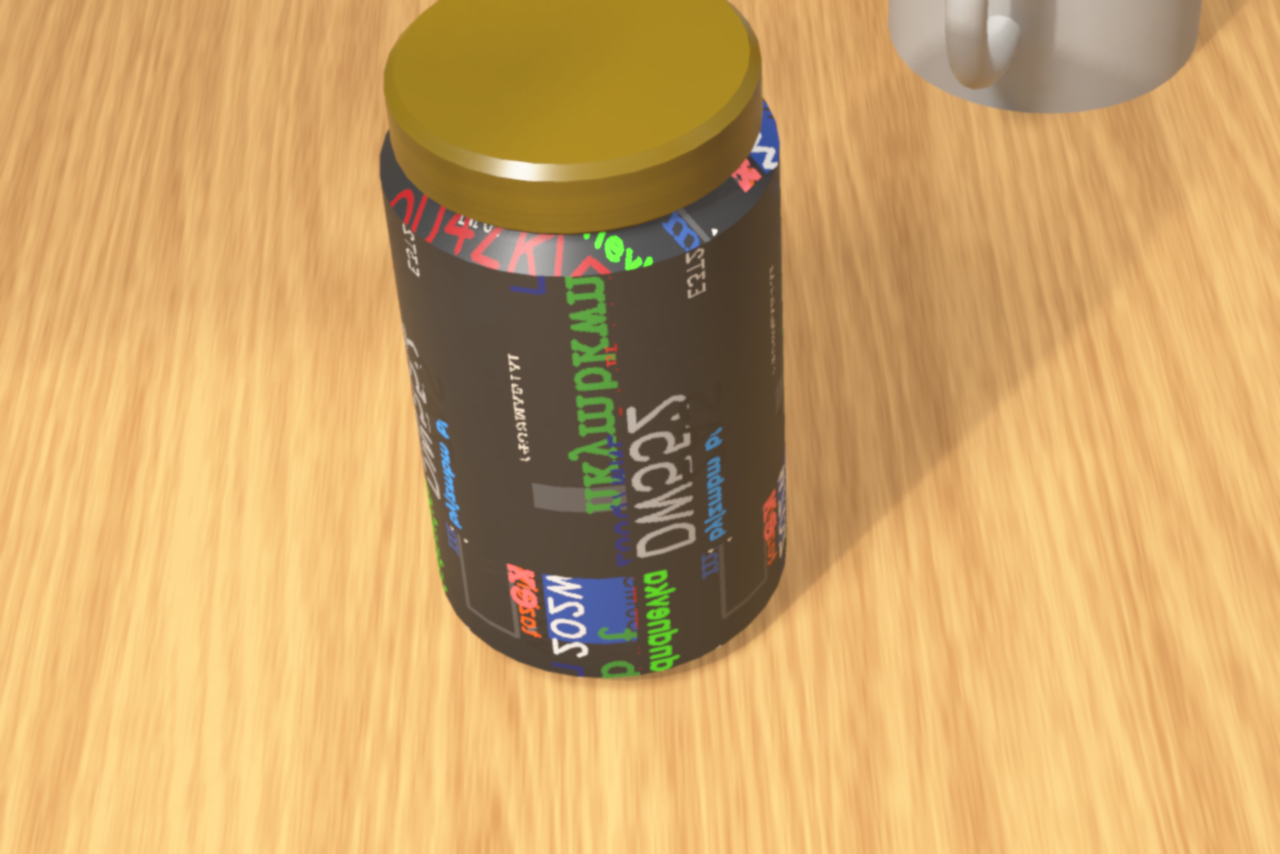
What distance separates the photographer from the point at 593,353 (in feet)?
1.475

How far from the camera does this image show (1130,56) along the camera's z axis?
638 millimetres

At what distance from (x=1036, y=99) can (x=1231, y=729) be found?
202 millimetres

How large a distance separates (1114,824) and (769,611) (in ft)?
0.277

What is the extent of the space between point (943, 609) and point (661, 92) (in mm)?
138

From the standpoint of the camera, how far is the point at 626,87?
0.442 meters

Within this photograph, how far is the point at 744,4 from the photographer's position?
68.7cm

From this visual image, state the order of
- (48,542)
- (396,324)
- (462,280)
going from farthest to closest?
(396,324) → (48,542) → (462,280)

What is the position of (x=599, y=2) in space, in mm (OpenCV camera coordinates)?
(-7, -76, 462)

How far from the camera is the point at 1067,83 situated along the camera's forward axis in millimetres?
639

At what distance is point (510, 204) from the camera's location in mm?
433

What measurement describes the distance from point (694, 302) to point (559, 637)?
8.5 centimetres

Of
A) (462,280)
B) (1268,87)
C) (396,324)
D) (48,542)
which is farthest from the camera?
(1268,87)

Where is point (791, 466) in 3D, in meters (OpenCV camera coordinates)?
(0.033, 0.009, 0.557)

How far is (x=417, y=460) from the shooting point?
564mm

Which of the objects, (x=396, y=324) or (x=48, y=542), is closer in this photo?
(x=48, y=542)

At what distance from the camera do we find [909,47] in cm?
65.9

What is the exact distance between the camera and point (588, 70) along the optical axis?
0.447m

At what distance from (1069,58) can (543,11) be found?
0.698ft

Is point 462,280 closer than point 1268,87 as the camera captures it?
Yes

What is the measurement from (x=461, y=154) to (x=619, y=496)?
7.6cm

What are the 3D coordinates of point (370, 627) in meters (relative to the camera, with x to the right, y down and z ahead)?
(-0.055, 0.041, 0.529)

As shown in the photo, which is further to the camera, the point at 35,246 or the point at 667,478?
the point at 35,246
